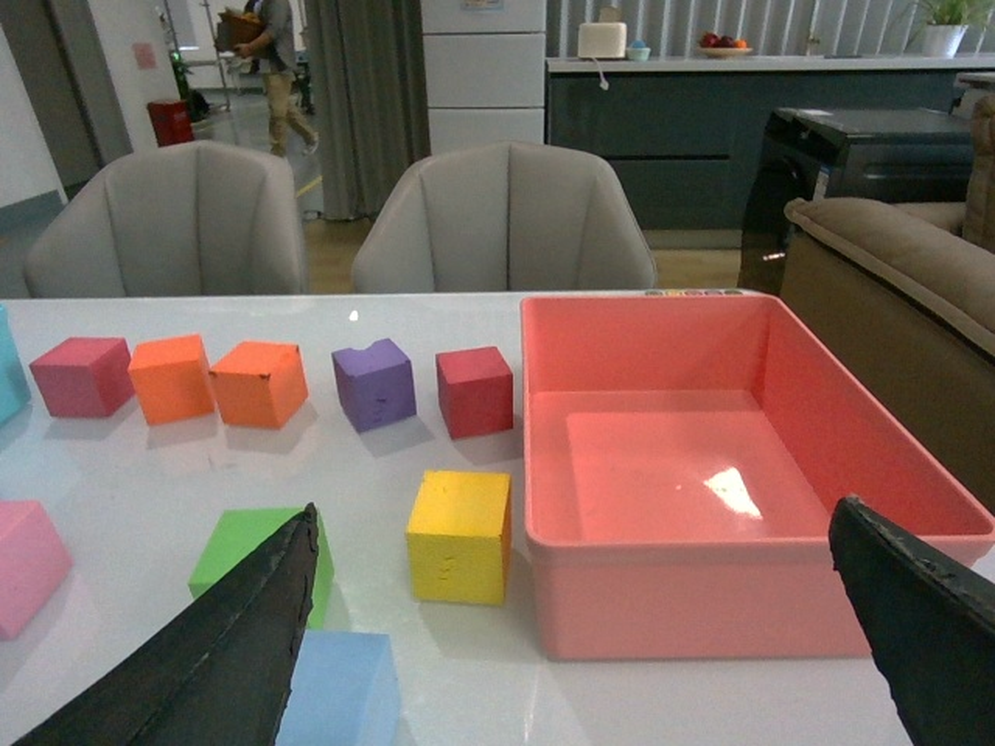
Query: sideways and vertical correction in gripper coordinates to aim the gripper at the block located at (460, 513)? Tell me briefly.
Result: It's 33 millimeters to the left and 200 millimeters down.
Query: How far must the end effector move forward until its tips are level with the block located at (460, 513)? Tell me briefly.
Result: About 222 millimeters along the axis.
